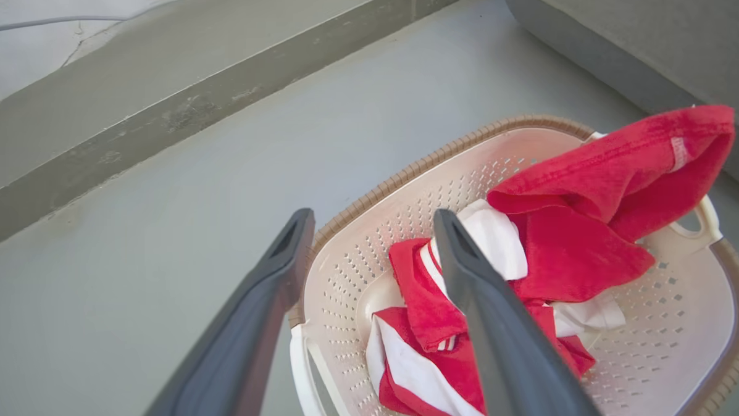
more distant of pixel [331, 274] / pixel [144, 218] = Pixel [144, 218].
direct distance pixel [331, 274]–pixel [144, 218] = 35.5 cm.
est. distance pixel [244, 131] to pixel [635, 129] = 48.0 cm.
depth to pixel [499, 208] = 30.6 cm.
